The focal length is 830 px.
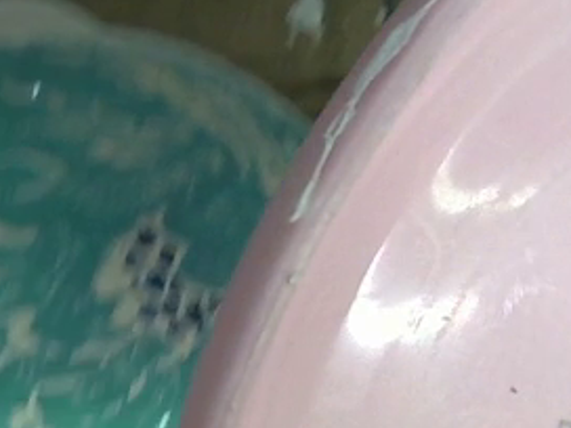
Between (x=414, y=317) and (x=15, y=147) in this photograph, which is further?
(x=15, y=147)

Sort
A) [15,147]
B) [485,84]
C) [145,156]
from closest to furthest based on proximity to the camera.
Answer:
[485,84] → [15,147] → [145,156]

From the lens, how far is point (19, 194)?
0.219 meters

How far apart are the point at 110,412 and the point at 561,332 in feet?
0.500

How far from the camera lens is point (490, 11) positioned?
95 mm

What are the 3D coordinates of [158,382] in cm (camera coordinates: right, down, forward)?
(-3.9, 5.1, 24.5)

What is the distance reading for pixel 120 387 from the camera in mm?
239

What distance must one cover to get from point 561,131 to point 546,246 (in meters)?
0.015

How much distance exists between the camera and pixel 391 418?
11.0cm

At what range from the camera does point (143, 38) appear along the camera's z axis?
0.266 meters

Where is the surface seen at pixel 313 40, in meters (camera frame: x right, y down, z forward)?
(0.009, -0.060, 0.301)

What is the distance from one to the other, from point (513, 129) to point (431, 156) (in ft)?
0.040

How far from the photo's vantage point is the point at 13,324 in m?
0.222

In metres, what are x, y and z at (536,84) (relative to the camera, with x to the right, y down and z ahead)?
(0.029, -0.015, 0.105)

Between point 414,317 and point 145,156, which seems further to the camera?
point 145,156

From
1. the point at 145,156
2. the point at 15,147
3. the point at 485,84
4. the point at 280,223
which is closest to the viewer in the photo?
the point at 280,223

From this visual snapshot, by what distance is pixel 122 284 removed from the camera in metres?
0.239

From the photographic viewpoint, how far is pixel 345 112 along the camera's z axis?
0.077m

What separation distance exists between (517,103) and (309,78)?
0.653 feet

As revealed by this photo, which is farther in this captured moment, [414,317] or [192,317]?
[192,317]

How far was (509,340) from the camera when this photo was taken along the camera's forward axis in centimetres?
11.6

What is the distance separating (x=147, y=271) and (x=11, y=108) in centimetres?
6.3

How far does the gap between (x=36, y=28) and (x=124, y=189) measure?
0.191 ft
